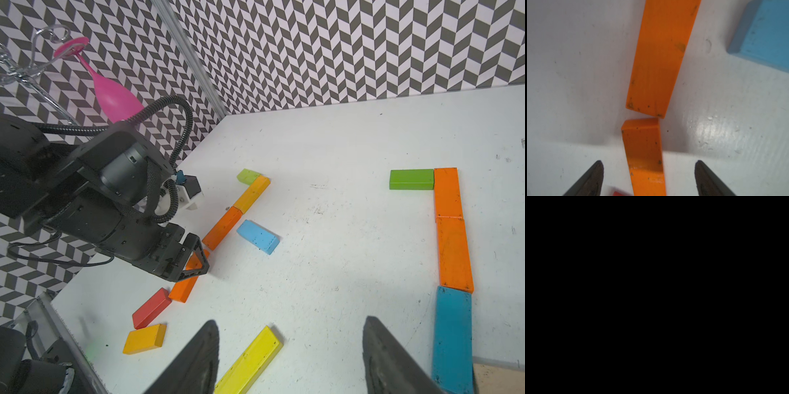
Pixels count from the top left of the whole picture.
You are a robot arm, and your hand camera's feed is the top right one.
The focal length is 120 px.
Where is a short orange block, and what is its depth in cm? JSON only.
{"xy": [642, 148], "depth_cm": 9.2}
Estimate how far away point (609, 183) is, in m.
0.124
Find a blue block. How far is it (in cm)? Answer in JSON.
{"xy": [775, 32], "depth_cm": 6.5}
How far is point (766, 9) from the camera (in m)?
0.063
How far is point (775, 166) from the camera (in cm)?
10.0
